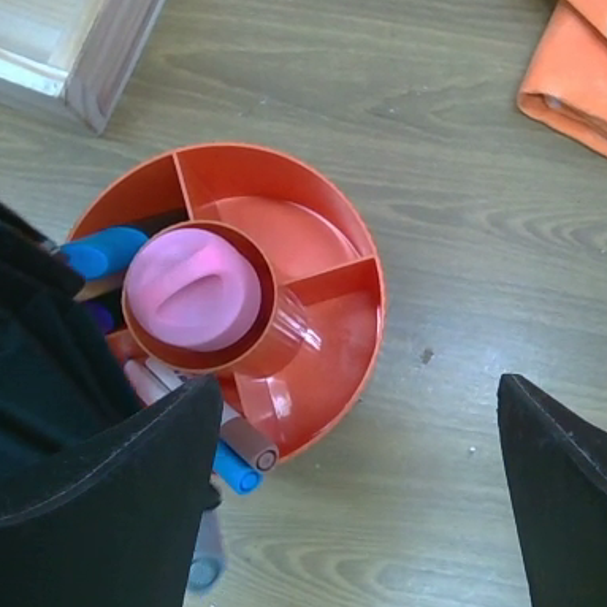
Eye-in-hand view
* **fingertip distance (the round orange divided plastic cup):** 19.0 cm.
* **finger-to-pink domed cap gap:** 8.8 cm.
